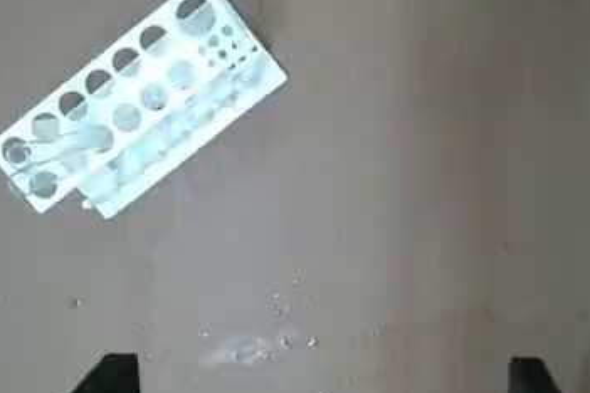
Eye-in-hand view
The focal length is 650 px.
Okay, and how long is the white perforated rack? Tell me briefly. Answer: I'd say 22.6 centimetres.
In this picture, how far from the camera is the white perforated rack? Tell me briefly. Answer: Depth: 51.6 centimetres.
